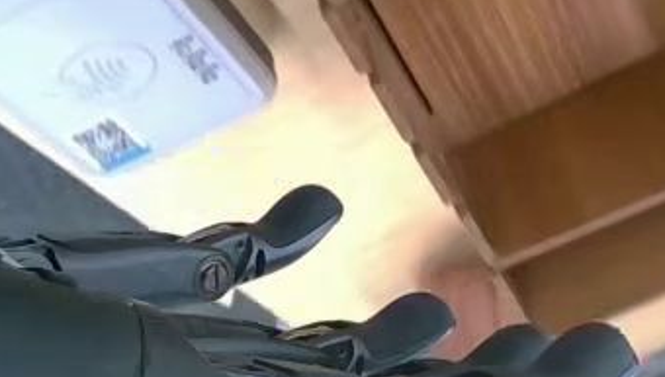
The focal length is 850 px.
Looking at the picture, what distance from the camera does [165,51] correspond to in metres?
0.31

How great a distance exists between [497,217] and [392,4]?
3.22 inches

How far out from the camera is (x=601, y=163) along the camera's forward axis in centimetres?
27.8

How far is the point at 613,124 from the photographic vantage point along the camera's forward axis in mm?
283

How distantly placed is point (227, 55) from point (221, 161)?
98 millimetres

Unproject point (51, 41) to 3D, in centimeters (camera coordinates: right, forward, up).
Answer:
(-9.6, 29.8, 5.1)

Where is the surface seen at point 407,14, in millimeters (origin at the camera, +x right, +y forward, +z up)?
(26, 285, 60)

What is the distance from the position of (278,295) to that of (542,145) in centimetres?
24.3

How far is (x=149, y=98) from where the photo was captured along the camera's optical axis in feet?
1.07

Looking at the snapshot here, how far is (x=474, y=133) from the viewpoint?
310mm

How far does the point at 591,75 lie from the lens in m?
0.29

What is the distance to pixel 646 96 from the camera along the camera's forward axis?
283 millimetres

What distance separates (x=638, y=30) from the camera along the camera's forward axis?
28.5cm

